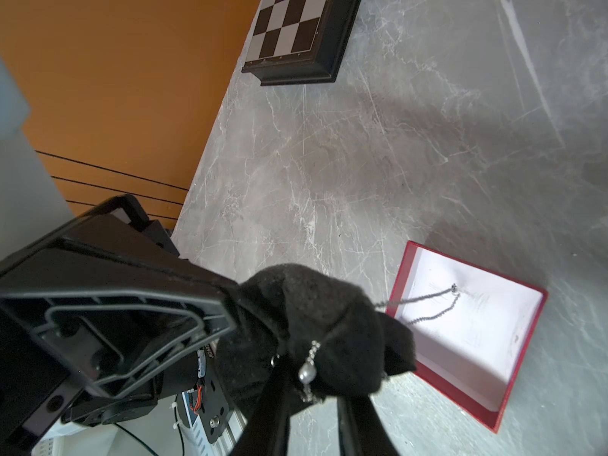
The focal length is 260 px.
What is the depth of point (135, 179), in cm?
51.0
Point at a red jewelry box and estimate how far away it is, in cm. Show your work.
Pixel: (472, 344)
Edge pixels: (434, 386), (478, 267)
Apparent span = √((478 − 434)² + (386 − 267)²) = 127 px
True span ≈ 8.4 cm
Depth = focal length × true span ÷ apparent span = 260 × 8.4 ÷ 127 = 17.2 cm
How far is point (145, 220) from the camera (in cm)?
15.0
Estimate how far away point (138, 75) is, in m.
0.444
